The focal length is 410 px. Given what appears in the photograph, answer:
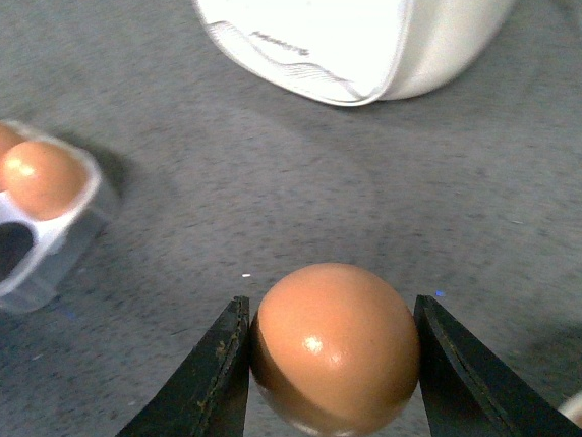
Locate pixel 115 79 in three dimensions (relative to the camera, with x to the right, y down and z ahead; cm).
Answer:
(-14.6, -11.5, 33.4)

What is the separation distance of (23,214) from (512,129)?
312 mm

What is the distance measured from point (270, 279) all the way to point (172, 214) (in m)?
0.081

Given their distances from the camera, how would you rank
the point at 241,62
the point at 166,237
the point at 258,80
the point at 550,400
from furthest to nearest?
the point at 258,80 → the point at 241,62 → the point at 166,237 → the point at 550,400

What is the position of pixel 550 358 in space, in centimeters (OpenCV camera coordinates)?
(12.9, 6.9, 19.9)

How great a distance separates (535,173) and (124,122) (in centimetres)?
29.0

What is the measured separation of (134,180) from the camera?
28.0 centimetres

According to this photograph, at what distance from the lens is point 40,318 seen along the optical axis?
0.778 ft

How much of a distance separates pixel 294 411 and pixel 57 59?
38.7 centimetres

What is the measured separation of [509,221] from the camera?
0.239 meters

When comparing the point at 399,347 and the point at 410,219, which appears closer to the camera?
the point at 399,347

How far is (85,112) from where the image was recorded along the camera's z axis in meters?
0.319

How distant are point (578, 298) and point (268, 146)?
0.673 ft

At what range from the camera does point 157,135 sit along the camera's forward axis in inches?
11.77

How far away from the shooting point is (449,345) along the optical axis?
0.263 feet

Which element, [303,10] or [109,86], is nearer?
[303,10]

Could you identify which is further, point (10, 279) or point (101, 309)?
point (101, 309)

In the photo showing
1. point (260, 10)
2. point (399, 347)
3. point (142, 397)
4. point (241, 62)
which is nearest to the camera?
point (399, 347)

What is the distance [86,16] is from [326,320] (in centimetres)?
42.0

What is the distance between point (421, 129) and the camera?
0.277 m

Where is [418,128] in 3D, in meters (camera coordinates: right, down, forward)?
(0.087, -0.061, 0.277)

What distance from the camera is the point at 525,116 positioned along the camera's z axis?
275 mm

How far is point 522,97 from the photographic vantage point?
0.928ft
